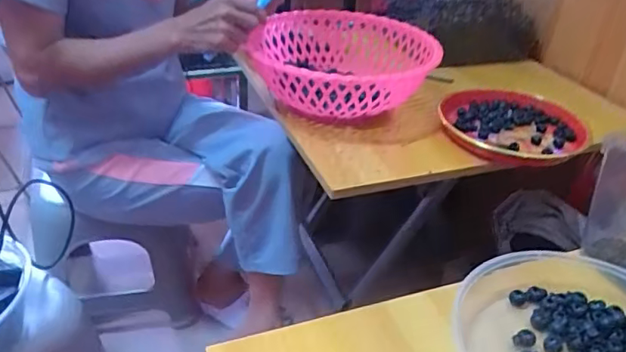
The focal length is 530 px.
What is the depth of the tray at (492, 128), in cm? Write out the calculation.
Opposite edges: (438, 116), (589, 140)
Physical size ≈ 23.4 cm
Apparent size = sqrt((589 - 438)^2 + (140 - 116)^2) = 153 px
Distance from the camera = focal length * physical size / apparent size = 530 * 23.4 / 153 = 81.1 cm
